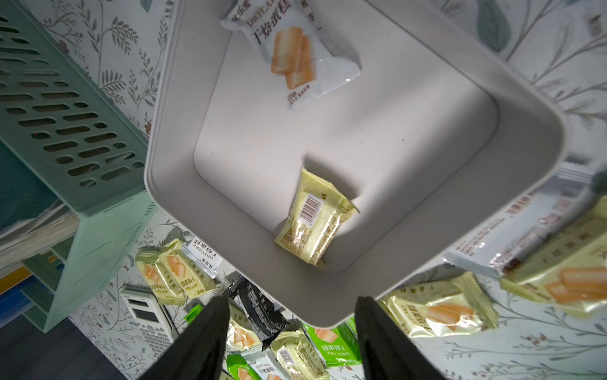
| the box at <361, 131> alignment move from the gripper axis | 47 mm right, then 52 mm up. |
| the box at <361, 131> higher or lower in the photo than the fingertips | Higher. |
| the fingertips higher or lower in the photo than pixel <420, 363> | Higher. |
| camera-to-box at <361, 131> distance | 153 mm. |
